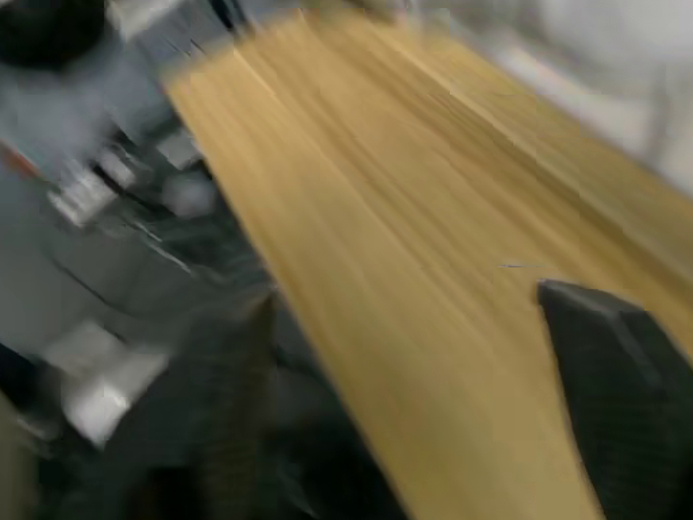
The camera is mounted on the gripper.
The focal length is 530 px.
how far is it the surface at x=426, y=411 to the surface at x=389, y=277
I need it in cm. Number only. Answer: 11.3
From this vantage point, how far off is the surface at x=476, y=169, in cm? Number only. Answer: 47.1
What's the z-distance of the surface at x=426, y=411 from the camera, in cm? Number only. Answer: 35.3
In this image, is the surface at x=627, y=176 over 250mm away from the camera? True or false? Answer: true
